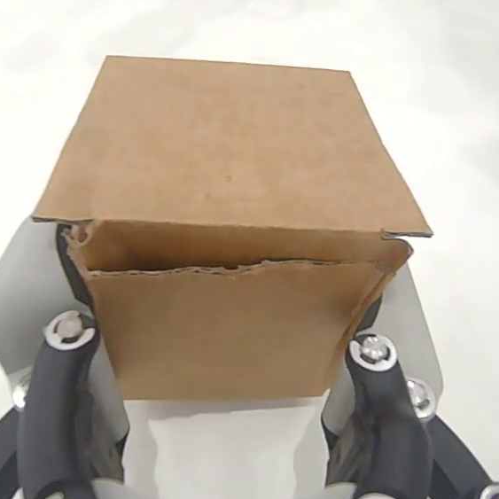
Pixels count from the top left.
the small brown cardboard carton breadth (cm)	7.0
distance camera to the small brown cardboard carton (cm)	9.0
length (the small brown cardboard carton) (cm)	10.9
